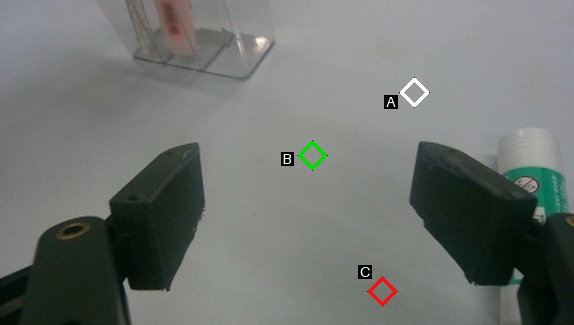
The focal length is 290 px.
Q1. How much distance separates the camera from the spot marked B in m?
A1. about 0.186 m

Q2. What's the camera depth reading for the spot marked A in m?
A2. about 0.207 m

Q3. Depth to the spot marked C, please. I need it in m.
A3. about 0.137 m

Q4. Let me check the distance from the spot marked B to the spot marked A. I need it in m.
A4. about 0.089 m

